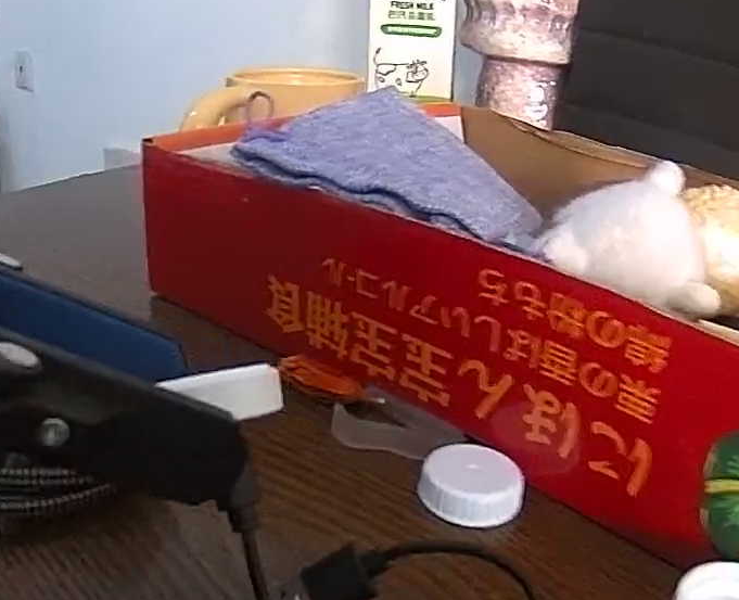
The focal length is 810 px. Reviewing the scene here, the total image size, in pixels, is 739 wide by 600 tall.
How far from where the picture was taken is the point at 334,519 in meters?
0.220

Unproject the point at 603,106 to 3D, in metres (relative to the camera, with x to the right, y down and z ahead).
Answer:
(0.185, -0.161, 0.620)

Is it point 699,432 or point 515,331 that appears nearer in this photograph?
point 699,432

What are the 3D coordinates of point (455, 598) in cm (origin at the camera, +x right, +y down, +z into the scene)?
(2.2, 7.4, 19.3)

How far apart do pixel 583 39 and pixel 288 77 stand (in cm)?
23.6

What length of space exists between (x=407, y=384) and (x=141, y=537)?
0.100 metres

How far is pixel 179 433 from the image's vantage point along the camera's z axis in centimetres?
13.6

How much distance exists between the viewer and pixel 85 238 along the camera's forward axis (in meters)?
0.444

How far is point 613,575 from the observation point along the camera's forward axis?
0.204m

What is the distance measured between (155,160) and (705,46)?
0.421 metres

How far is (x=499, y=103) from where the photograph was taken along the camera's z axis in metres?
0.690

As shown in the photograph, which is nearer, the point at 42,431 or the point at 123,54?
the point at 42,431

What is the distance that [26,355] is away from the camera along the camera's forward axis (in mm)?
117

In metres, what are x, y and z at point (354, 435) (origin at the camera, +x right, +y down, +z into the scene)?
(-0.005, 0.043, 0.255)

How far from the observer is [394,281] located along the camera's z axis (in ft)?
0.832

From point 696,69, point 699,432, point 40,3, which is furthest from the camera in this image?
point 40,3

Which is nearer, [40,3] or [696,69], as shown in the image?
[696,69]

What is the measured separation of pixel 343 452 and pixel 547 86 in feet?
1.654

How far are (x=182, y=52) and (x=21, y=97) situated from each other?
664mm

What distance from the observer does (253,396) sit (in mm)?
154

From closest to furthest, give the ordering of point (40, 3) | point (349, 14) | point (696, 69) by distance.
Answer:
1. point (696, 69)
2. point (349, 14)
3. point (40, 3)

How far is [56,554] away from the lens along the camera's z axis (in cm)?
19.8

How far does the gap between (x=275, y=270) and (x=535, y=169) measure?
228mm
